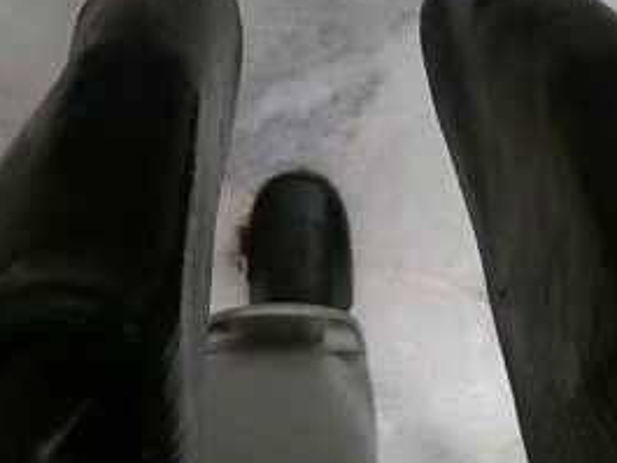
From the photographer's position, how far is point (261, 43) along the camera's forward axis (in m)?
0.636

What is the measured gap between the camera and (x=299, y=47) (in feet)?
2.087

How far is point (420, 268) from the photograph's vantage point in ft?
2.165

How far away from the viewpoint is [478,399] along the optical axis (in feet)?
2.210

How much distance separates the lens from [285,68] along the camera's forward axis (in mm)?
639

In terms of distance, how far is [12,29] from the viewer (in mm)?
641

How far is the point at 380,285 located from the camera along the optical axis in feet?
2.178

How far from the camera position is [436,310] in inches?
26.16

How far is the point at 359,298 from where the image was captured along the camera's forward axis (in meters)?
0.666

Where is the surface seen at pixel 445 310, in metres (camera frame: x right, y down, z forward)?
(0.095, 0.053, 0.664)
